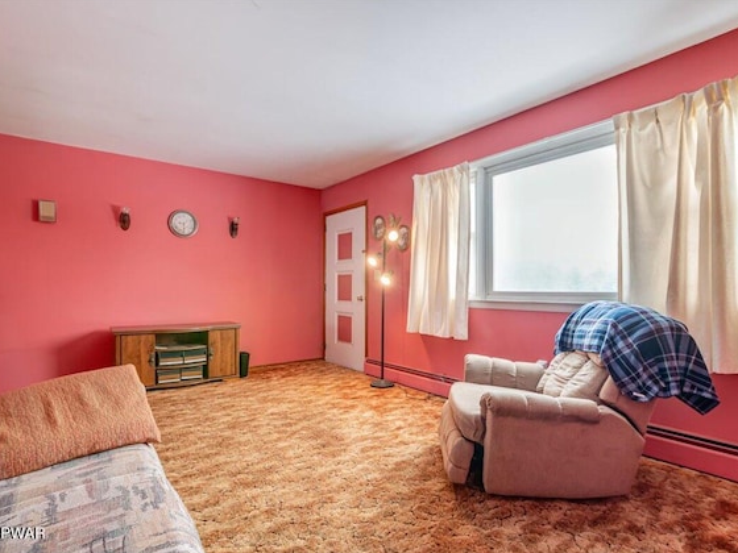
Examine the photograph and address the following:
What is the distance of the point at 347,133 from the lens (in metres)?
3.66

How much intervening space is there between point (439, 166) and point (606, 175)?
154 cm

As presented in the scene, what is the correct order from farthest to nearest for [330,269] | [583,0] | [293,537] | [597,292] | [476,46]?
1. [330,269]
2. [597,292]
3. [476,46]
4. [583,0]
5. [293,537]

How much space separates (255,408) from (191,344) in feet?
4.88

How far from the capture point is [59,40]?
226 centimetres

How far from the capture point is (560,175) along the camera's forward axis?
10.0 ft

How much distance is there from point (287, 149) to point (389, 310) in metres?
2.05

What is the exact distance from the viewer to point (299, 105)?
3.09 metres

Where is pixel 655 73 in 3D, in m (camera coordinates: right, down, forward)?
(1.80, -1.28, 2.48)

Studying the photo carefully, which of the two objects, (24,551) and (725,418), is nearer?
(24,551)

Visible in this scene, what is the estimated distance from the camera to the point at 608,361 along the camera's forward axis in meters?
1.98

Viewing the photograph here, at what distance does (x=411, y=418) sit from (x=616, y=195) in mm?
2217

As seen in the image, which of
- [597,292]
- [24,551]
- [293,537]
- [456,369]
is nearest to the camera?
[24,551]

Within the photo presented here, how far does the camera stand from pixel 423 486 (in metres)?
2.08

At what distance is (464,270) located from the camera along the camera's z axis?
11.6 feet

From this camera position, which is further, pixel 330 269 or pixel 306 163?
pixel 330 269

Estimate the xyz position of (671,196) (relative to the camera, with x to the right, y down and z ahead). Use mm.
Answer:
(1803, -475, 2351)

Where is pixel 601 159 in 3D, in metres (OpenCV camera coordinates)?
(1.66, -0.83, 2.82)

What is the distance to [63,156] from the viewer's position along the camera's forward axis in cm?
393

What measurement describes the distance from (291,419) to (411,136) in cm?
274

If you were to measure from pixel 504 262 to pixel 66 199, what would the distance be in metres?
4.30

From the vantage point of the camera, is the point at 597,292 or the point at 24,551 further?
the point at 597,292

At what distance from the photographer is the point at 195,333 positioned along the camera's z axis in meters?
4.52
